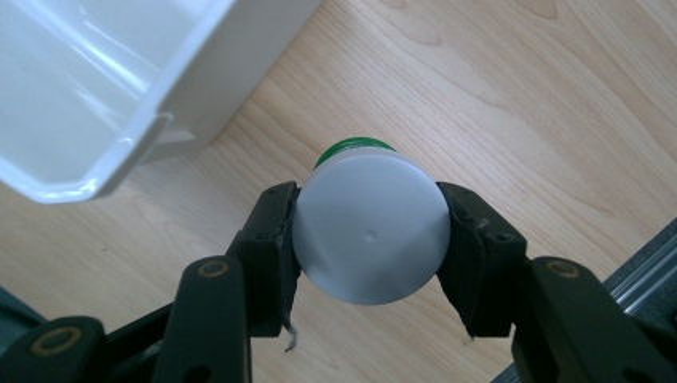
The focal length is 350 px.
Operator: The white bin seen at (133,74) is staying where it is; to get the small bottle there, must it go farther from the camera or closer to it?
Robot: Farther.
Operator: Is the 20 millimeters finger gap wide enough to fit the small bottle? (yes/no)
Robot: No.
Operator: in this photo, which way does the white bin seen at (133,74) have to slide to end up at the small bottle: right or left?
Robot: Right.
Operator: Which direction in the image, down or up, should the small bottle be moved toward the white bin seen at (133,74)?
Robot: Up.
